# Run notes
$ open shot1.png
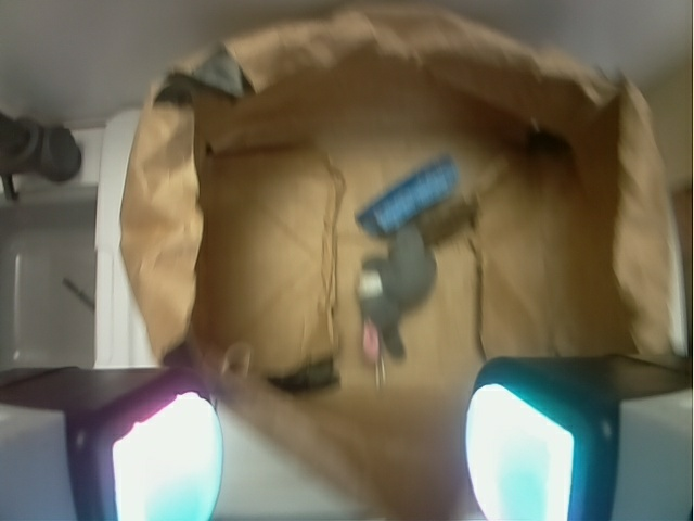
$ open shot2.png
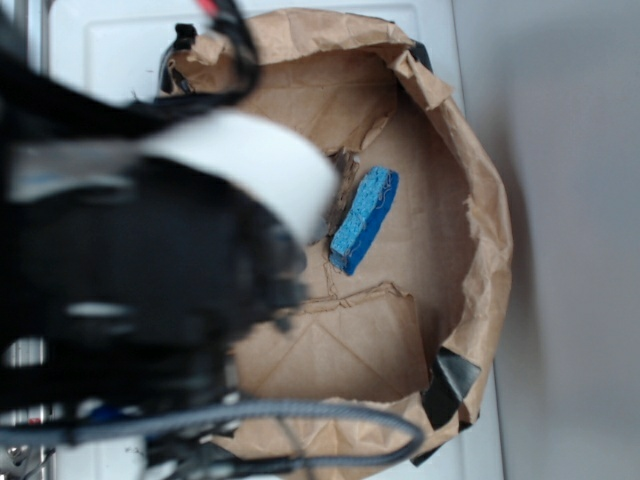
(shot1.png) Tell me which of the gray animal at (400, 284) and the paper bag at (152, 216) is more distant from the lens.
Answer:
The gray animal, I'd say.
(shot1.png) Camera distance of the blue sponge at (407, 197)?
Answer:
Approximately 23.3 cm.
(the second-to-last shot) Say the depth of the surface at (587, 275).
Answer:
22.4 cm or so.
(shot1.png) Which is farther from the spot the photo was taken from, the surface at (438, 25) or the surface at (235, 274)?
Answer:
The more distant is the surface at (235, 274).
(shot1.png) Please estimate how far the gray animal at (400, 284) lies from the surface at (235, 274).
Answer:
About 11.2 cm, straight-line.
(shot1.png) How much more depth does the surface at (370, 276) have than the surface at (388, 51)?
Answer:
Approximately 6.0 cm.
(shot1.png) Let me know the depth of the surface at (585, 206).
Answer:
Maybe 22.0 cm.
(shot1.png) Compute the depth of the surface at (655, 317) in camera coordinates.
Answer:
About 14.2 cm from the camera.
